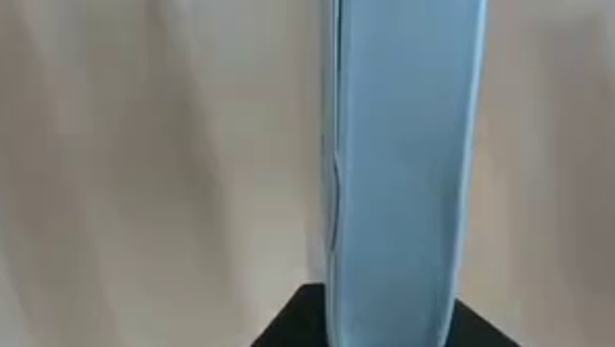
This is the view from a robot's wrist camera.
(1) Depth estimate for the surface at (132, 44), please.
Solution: Around 20.9cm.
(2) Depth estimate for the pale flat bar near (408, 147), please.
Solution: Around 7.2cm.
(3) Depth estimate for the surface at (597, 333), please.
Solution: Around 23.8cm.
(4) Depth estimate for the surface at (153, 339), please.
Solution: Around 22.1cm.
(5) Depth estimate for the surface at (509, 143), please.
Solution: Around 22.6cm.
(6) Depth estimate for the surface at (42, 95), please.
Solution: Around 20.8cm.
